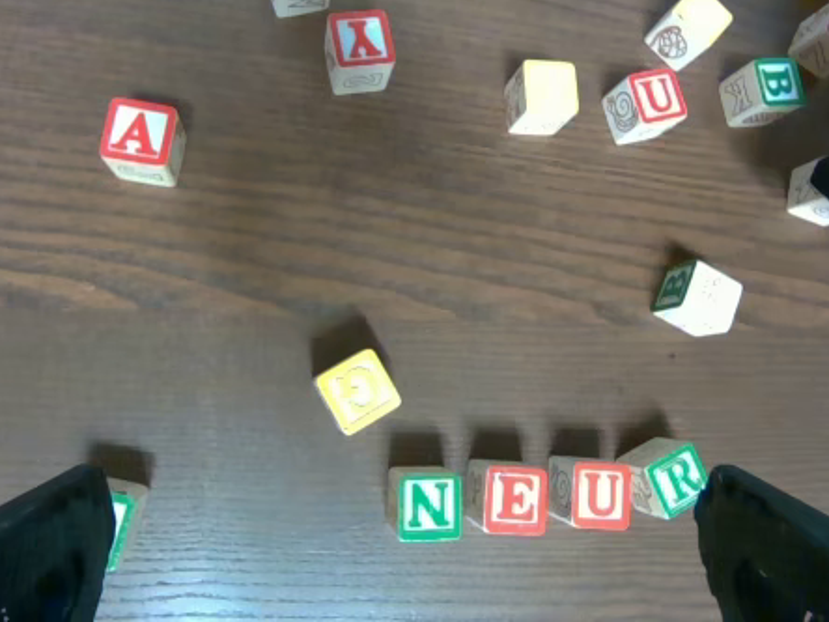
1. To centre the yellow cube at <542, 86> by trimming the frame, which side should I trim, left or right?
Left.
2. If only the yellow cube at <542, 86> can be moved, which way, left or right, should it go in the camera image to line up with the gripper?
Left.
